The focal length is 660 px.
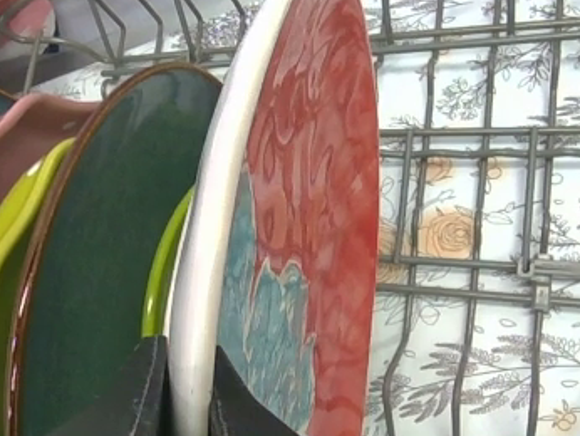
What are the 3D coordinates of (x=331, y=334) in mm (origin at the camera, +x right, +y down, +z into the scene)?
(15, 44, 247)

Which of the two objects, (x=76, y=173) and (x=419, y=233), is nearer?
(x=76, y=173)

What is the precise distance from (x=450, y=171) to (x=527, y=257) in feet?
0.201

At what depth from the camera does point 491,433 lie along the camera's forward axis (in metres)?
0.313

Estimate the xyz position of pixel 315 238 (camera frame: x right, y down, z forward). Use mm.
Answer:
(8, 7, 223)

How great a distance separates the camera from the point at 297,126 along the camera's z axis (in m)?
0.195

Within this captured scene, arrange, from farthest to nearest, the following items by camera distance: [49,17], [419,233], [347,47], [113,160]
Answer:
[49,17], [419,233], [347,47], [113,160]

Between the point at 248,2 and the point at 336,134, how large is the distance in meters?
0.230

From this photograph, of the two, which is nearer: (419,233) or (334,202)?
(334,202)

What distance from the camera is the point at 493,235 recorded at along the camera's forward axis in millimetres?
342

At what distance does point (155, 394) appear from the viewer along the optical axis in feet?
0.353

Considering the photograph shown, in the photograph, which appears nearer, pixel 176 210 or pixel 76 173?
pixel 76 173

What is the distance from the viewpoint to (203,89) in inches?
9.71

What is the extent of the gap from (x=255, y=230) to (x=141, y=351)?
53mm

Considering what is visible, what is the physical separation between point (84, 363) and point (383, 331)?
0.184m

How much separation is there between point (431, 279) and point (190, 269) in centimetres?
24.6

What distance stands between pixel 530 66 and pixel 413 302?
0.443ft

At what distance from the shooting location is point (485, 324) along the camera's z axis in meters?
0.330

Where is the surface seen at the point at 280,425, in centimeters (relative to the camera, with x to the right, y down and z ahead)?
(-0.1, 3.0, 9.5)

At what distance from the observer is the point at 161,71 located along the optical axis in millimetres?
217

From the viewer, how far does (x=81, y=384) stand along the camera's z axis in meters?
0.189

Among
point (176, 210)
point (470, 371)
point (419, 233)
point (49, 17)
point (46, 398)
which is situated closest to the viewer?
point (46, 398)

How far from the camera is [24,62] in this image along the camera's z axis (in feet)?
1.430
